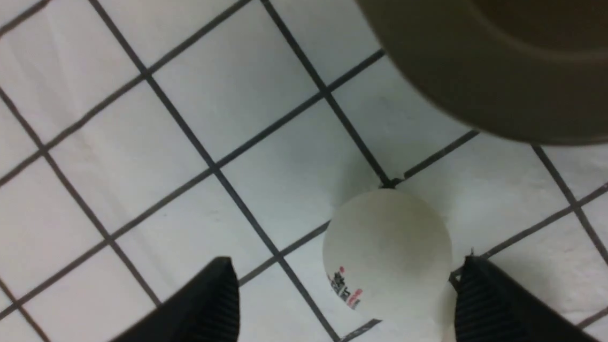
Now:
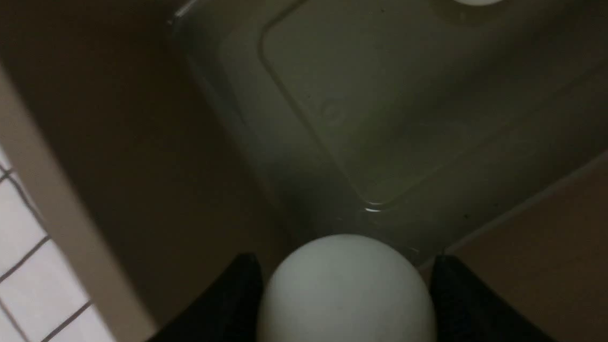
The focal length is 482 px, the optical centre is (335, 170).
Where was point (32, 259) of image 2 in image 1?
out of view
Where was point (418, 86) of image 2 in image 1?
out of view
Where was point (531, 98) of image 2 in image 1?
out of view
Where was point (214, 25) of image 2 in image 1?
out of view
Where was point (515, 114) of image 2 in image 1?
out of view
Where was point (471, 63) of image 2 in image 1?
out of view
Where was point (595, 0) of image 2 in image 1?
out of view
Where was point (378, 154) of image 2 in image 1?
out of view
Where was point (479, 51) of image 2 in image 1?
out of view
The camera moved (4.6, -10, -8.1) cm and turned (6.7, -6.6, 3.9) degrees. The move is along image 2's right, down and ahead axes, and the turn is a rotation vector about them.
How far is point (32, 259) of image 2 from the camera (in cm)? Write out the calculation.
Same point in image 1: out of view, so can't triangulate
Depth ≈ 26.2 cm
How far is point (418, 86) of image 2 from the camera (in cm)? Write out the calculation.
Same point in image 1: out of view, so can't triangulate
Depth ≈ 22.5 cm
